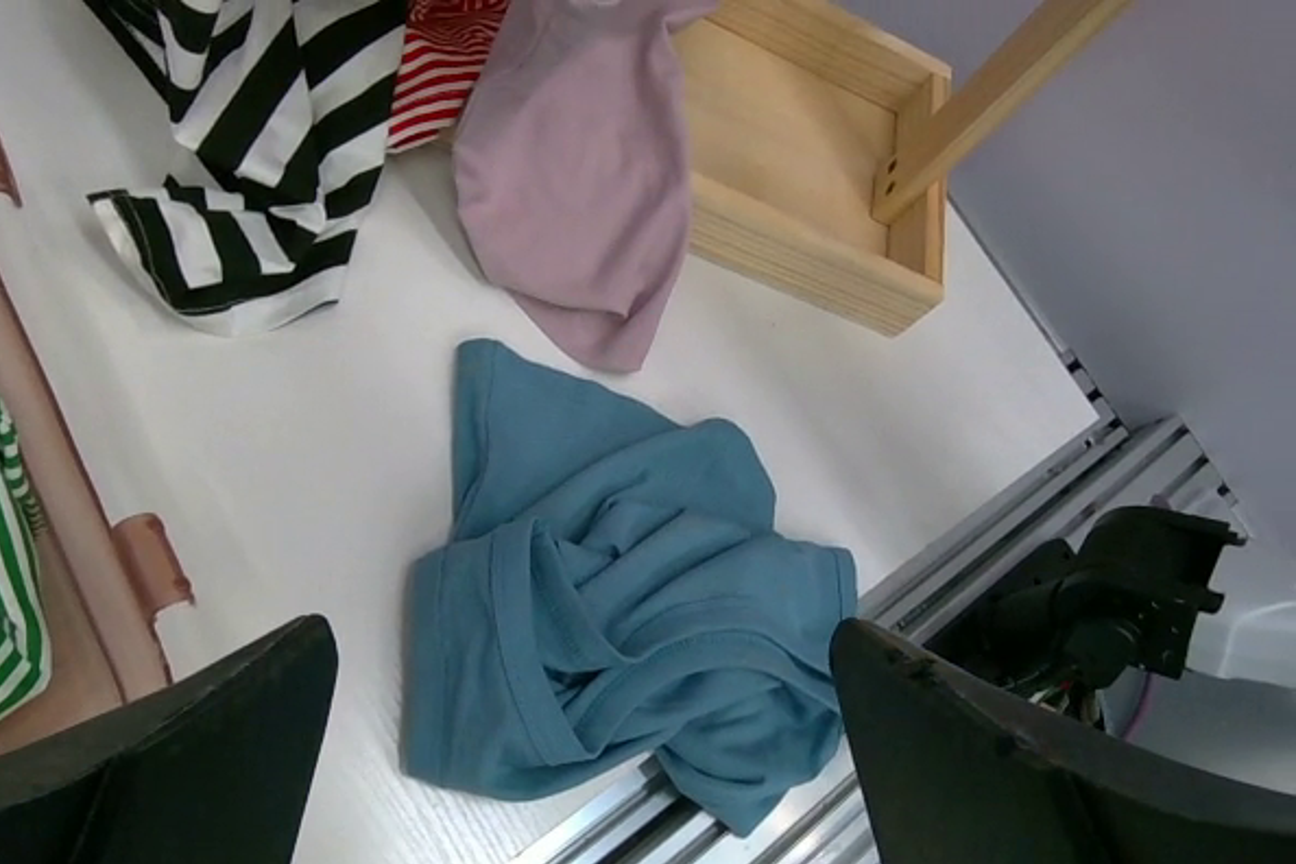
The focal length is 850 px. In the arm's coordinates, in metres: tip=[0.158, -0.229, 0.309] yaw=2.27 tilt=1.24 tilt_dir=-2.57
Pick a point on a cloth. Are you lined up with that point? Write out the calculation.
Cloth: at (614, 609)
Where the gripper would land if lowered vertically: (379, 769)
Gap right in the image ≈ 0.108 m
Gap up in the image ≈ 0.082 m
Image right, in the arm's axes = (cos(yaw), sin(yaw)) = (cos(2.27), sin(2.27)) = (-0.644, 0.765)
Image up, in the arm's axes = (-sin(yaw), cos(yaw)) = (-0.765, -0.644)
Move = gap right * image right + gap up * image up = 0.108 * (-0.644, 0.765) + 0.082 * (-0.765, -0.644) = (-0.132, 0.030) m
Goal = tip + move = (0.158, -0.229) + (-0.132, 0.030) = (0.026, -0.199) m
Length of the move = sqrt((-0.132)^2 + 0.030^2) = 0.135 m
Lined up (within 0.02 m)? 0.135 >= 0.02, so no
